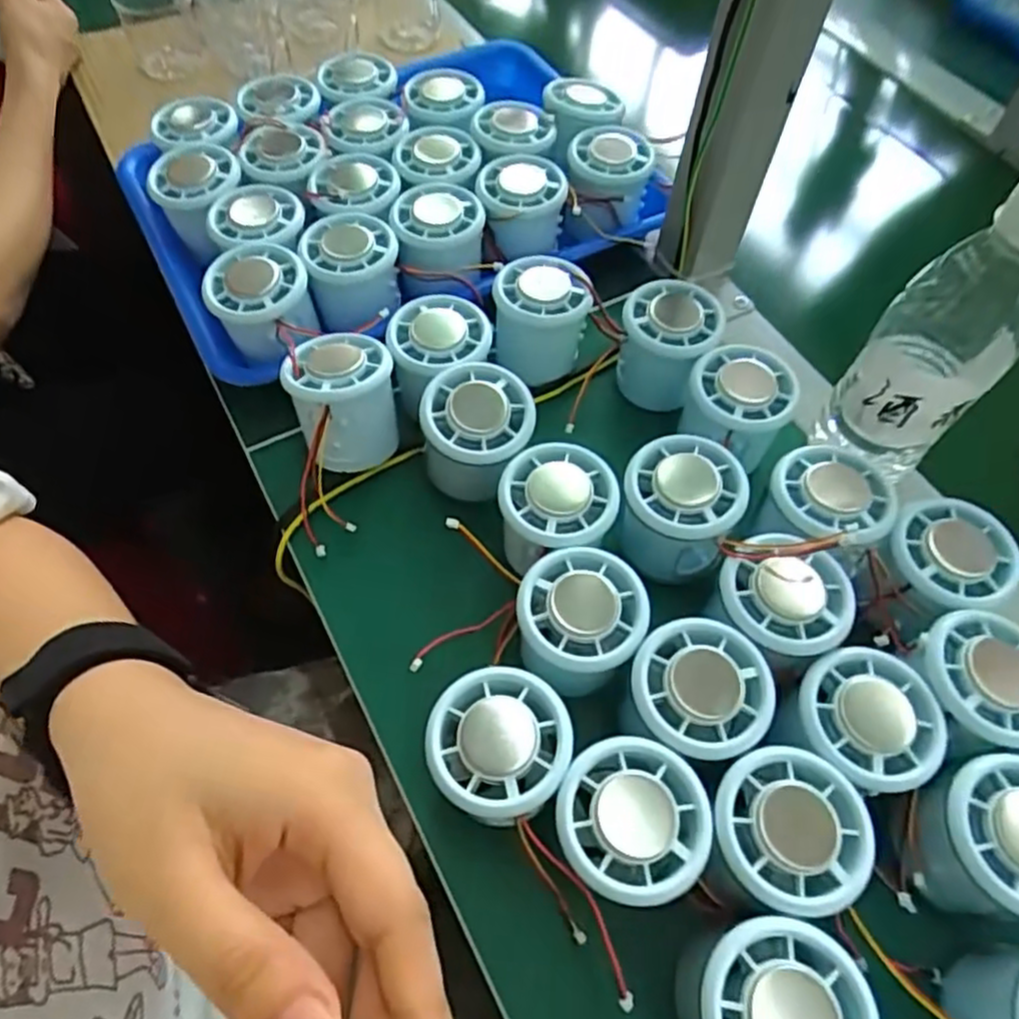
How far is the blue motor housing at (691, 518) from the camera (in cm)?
35.4
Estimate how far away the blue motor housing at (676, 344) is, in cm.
41.9
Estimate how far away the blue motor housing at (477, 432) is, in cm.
36.8
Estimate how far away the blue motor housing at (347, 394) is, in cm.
38.4
